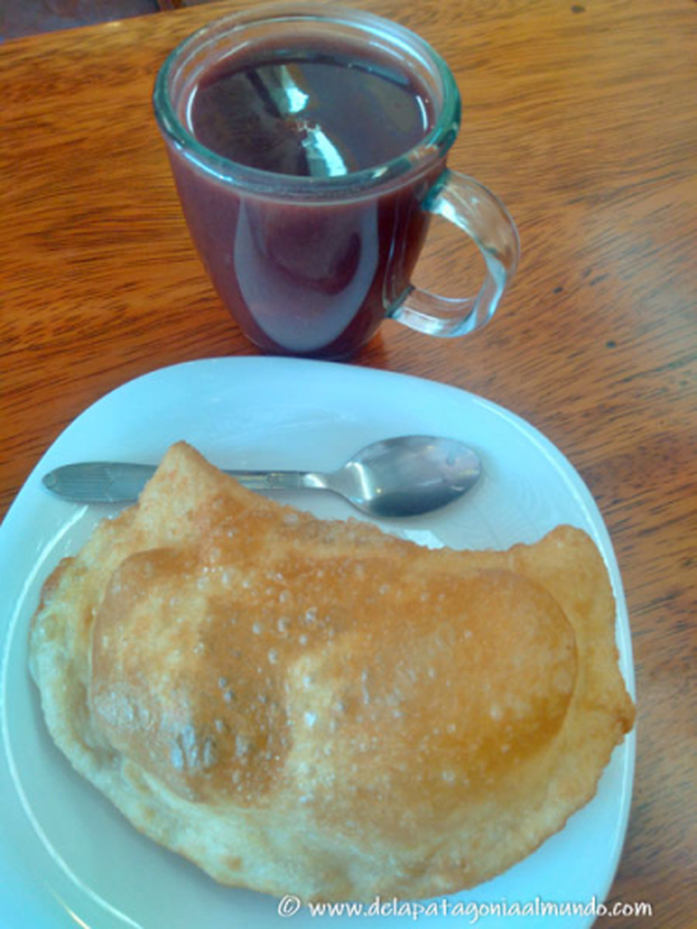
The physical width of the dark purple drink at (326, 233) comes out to three inches.
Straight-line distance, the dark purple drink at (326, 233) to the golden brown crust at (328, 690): six inches.
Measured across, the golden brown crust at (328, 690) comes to four inches.
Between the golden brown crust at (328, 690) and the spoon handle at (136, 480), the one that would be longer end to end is the golden brown crust.
